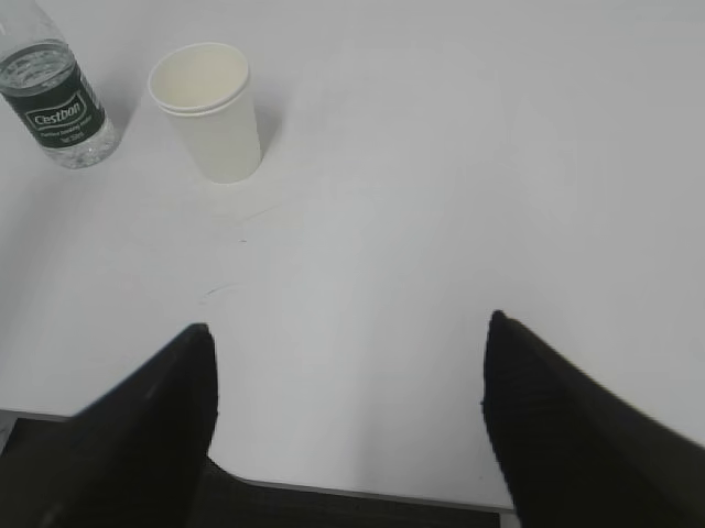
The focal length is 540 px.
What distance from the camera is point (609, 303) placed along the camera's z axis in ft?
1.194

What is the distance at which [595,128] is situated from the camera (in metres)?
0.456

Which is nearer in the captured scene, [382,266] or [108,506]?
[108,506]

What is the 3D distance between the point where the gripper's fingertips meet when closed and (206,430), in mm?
34

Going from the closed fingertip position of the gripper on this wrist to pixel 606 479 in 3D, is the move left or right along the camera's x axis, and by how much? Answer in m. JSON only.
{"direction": "right", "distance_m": 0.033}

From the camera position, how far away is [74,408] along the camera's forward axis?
1.126 feet

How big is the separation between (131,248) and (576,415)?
0.390 m

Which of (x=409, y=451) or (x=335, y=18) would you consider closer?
(x=409, y=451)

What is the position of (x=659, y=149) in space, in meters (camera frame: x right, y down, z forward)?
(0.245, -0.077, 0.439)

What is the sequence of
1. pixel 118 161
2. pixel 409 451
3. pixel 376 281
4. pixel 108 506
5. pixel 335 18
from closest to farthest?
pixel 108 506, pixel 409 451, pixel 376 281, pixel 118 161, pixel 335 18

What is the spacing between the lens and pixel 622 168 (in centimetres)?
42.9

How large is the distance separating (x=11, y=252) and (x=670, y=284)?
479 mm

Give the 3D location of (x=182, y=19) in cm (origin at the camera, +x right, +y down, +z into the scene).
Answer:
(-18.5, -24.1, 58.3)

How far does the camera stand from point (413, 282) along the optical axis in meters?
0.382

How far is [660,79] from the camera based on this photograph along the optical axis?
485mm

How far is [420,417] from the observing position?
0.328 m

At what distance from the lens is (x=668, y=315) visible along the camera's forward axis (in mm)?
356

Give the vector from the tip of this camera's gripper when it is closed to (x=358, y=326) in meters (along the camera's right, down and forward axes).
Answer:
(0.004, 0.030, 0.244)

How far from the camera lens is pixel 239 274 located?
39.4 cm

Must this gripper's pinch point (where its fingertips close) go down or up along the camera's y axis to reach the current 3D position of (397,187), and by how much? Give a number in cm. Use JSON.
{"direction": "up", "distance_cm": 7.1}

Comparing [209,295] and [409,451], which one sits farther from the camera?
[209,295]

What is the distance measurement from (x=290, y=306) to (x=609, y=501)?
31.8 centimetres

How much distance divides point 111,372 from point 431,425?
0.209 metres

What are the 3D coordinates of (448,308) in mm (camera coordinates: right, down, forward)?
(64, 44, 369)

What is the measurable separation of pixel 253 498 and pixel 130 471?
0.269 meters

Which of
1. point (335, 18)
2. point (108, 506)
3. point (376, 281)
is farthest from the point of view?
point (335, 18)
